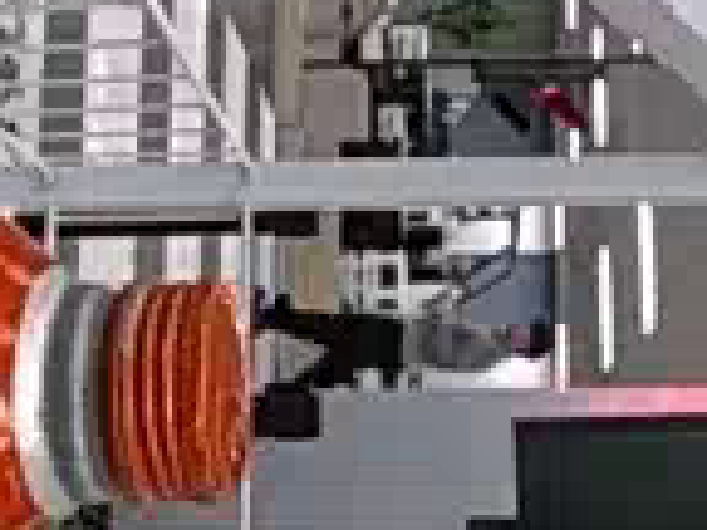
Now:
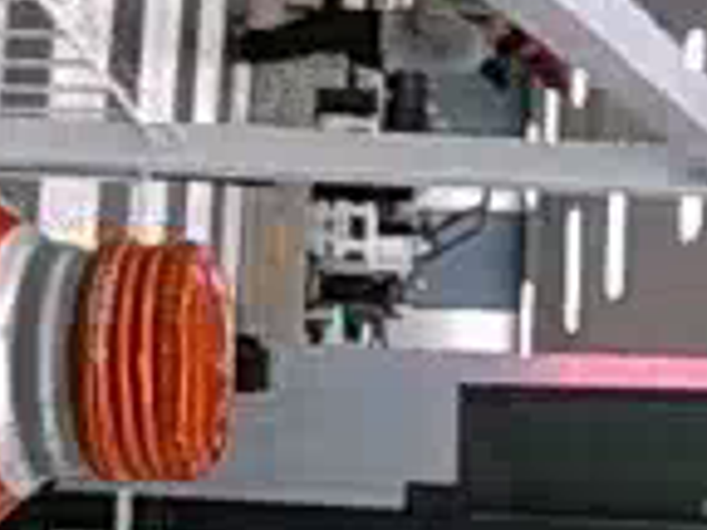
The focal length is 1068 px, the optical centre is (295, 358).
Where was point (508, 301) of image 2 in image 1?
[542, 341]
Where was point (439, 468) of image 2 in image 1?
[498, 503]
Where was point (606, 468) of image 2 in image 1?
[668, 495]
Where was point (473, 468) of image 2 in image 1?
[532, 501]
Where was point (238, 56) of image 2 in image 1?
[260, 113]
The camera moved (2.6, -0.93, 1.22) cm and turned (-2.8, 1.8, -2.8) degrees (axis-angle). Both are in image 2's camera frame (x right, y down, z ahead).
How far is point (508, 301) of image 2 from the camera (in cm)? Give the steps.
In image 1: (542, 341)
Lens distortion: small
Corrected for the turn = (542, 341) rotated by (2.8, -1.8, 2.8) degrees = (509, 300)
Parallax in x = 509 − 508 = 1 px, too small to triangulate
Estimated depth ≈ 830.6 cm
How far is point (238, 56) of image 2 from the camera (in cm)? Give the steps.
In image 1: (260, 113)
Lens distortion: small
Corrected for the turn = (260, 113) rotated by (2.8, -1.8, 2.8) degrees = (239, 55)
Parallax in x = 239 − 238 = 1 px, too small to triangulate
Estimated depth ≈ 570.6 cm
